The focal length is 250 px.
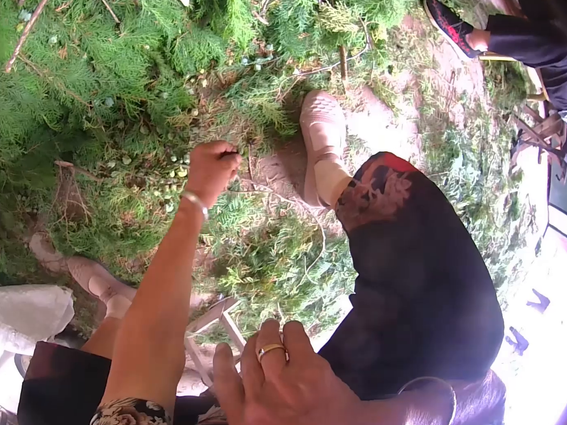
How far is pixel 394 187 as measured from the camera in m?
0.295

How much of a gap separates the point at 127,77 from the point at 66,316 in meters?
0.610

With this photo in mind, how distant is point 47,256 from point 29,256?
0.067 m

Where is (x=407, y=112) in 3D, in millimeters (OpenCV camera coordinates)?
(317, -238, 533)

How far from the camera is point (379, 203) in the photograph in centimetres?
32.5

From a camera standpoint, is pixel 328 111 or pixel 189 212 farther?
pixel 328 111

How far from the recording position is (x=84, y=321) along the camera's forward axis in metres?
0.500

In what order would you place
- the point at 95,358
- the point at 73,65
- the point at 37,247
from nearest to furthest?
the point at 73,65
the point at 95,358
the point at 37,247

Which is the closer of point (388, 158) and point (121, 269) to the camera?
point (388, 158)

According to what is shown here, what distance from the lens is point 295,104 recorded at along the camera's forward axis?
0.463 metres

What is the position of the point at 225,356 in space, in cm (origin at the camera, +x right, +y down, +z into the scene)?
(-4.1, 11.6, 17.5)

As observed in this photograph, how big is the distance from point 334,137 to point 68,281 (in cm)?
71.5

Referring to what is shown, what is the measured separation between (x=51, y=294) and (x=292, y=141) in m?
0.726

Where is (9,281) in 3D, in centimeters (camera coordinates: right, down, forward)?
(-78.5, 21.4, 37.8)

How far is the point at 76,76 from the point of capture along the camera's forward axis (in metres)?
0.224

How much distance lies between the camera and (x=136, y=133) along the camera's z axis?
1.243 feet

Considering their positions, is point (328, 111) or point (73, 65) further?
point (328, 111)

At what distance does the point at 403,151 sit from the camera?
56.1 cm

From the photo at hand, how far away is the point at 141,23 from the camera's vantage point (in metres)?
0.244

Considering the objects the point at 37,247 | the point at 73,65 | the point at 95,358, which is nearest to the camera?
the point at 73,65

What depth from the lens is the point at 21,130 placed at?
0.728ft

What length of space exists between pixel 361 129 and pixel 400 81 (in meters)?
0.177

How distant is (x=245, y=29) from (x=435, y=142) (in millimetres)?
537
